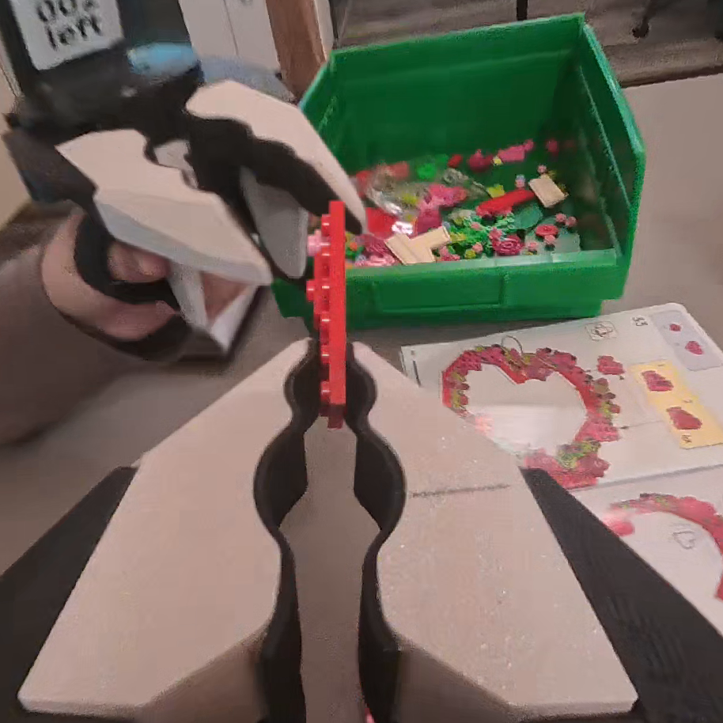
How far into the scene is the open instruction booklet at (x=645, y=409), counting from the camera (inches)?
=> 13.1 in
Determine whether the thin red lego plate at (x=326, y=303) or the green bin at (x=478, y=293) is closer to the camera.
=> The thin red lego plate
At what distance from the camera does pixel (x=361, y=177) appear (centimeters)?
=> 59.5 cm
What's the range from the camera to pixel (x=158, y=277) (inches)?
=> 9.0 in
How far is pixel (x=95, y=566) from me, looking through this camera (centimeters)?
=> 7.7 cm
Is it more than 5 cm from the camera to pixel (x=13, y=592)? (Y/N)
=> Y
